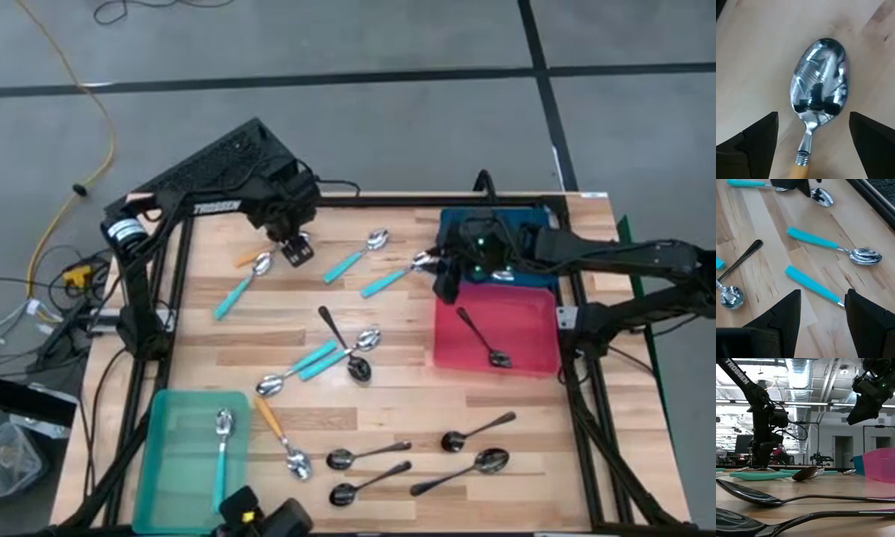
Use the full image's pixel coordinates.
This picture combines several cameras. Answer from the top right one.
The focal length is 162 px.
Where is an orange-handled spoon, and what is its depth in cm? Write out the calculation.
Position in the image: (820, 74)
Edges: (792, 107), (841, 110)
Span in the image = sqrt((841 - 792)^2 + (110 - 107)^2) = 49 px
Physical span ≈ 3.3 cm
Depth = focal length * physical span / span in the image = 162 * 3.3 / 49 = 10.9 cm
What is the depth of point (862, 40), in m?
0.108
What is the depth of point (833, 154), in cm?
12.7
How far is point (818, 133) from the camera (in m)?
0.125
